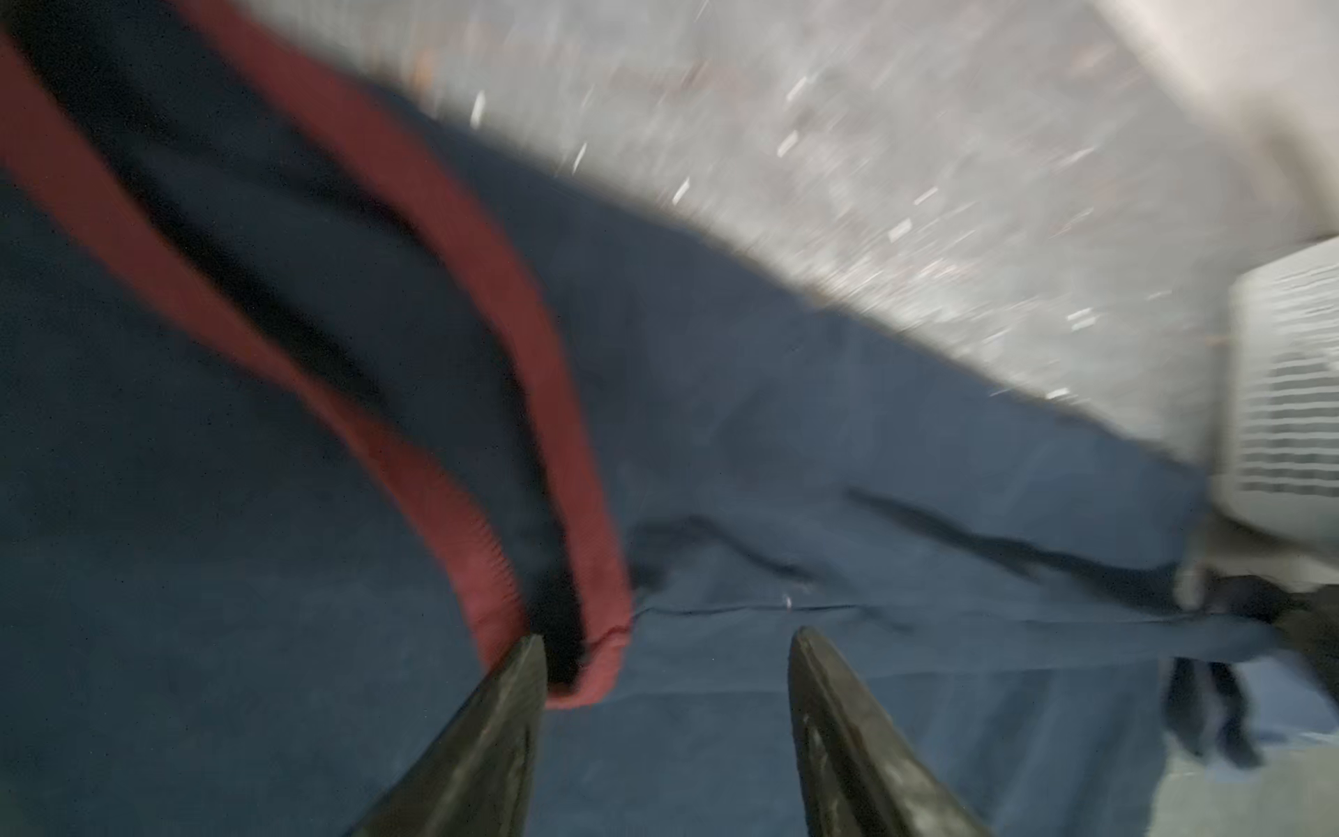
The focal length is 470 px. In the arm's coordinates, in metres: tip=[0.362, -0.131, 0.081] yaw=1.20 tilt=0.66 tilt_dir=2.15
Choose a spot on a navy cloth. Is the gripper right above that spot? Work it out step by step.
Navy cloth: pixel (239, 660)
Spot straight below the gripper: (583, 583)
Error right in the image ≈ -0.087 m
Error up in the image ≈ -0.010 m
Image right, in the arm's axes = (cos(yaw), sin(yaw)) = (cos(1.20), sin(1.20)) = (0.362, 0.932)
Image up, in the arm's axes = (-sin(yaw), cos(yaw)) = (-0.932, 0.362)
Move = error right × image right + error up × image up = -0.087 × (0.362, 0.932) + (-0.010) × (-0.932, 0.362) = (-0.022, -0.085) m
Goal = tip + move = (0.362, -0.131) + (-0.022, -0.085) = (0.340, -0.216) m
Length of the move = √((-0.022)² + (-0.085)²) = 0.088 m
Lined up (within 0.02 m)? 0.088 ≥ 0.02, so no
